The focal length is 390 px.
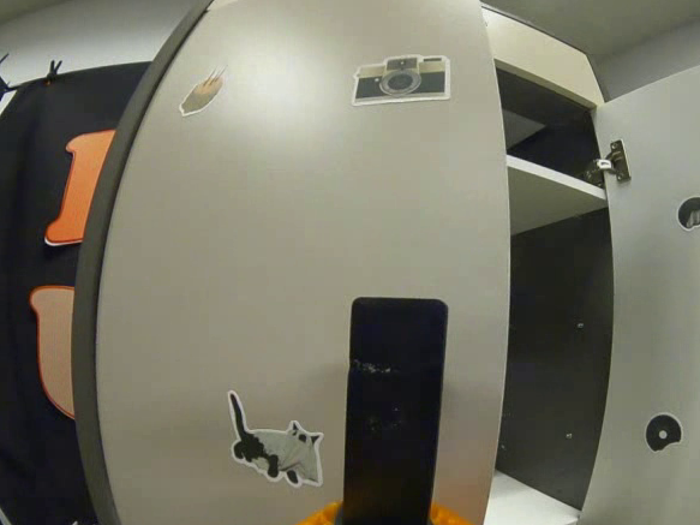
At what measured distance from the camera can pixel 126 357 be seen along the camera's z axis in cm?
15.0

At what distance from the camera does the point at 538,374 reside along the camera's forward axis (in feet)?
0.984

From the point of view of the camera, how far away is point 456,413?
0.131m

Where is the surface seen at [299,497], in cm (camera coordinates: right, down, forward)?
(-2.4, 11.0, 13.2)

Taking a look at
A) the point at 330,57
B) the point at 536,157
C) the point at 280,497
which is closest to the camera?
the point at 280,497

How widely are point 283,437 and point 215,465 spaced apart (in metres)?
0.037

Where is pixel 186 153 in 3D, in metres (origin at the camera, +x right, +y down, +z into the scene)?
(-0.081, -0.064, 0.173)

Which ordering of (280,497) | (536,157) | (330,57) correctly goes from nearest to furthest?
(280,497), (330,57), (536,157)

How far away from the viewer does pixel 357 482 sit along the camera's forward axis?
10.0cm

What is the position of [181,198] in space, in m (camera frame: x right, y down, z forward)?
(-0.079, -0.036, 0.167)

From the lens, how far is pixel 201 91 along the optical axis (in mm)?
182

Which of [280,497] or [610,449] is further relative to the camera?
[610,449]

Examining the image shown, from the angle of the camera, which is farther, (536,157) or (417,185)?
(536,157)

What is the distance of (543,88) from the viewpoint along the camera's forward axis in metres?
0.243

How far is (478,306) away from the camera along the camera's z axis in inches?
5.57

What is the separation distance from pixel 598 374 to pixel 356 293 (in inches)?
8.27

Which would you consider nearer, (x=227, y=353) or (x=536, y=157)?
(x=227, y=353)

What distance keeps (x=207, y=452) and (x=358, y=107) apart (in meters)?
0.191

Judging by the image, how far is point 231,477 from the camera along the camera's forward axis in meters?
0.136

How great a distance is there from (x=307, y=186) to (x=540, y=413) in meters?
0.288

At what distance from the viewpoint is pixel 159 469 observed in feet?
0.453

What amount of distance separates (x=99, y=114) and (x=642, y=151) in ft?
1.534

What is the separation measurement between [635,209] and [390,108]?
0.181 m
